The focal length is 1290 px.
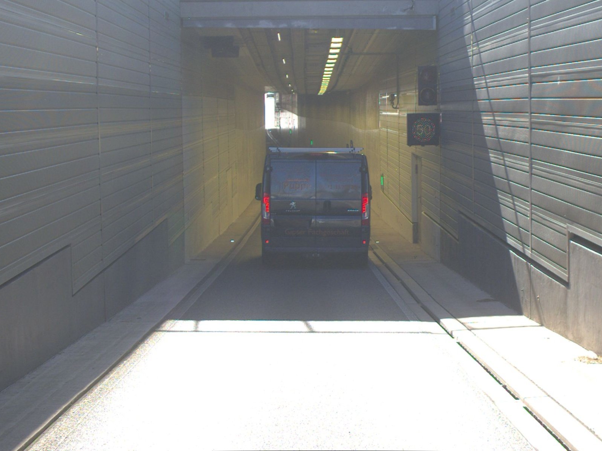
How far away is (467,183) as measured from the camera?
2179cm

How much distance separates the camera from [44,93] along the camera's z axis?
11.1m

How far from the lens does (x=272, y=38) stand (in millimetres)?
29651

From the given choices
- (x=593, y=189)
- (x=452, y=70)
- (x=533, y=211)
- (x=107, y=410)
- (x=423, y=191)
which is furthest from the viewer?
(x=423, y=191)

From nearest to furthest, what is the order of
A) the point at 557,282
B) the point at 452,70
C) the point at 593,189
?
the point at 593,189 < the point at 557,282 < the point at 452,70

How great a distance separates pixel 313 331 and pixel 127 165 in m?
3.56

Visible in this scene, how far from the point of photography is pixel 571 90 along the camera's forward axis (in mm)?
12774

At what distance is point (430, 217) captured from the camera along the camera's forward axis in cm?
3088

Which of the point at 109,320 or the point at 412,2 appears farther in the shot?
the point at 412,2

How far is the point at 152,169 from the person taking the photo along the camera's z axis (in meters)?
18.2

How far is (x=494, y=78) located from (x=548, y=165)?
4.41 meters

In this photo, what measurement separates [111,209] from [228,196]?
19.1m

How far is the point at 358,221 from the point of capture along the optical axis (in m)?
23.1

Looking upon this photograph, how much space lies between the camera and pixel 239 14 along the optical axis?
79.4 feet

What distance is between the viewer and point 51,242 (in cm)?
1128

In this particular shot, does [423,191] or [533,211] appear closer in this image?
[533,211]

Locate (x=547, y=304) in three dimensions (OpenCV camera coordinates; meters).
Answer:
(2.74, 0.87, 14.32)

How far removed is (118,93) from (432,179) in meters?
16.5

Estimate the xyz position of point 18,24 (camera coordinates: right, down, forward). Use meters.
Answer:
(-2.20, -1.56, 10.06)

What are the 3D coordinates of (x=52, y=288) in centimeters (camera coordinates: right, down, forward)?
(-216, 55, 1122)

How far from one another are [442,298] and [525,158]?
8.94 feet

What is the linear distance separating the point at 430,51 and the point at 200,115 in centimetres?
568

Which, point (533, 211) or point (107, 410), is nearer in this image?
point (107, 410)
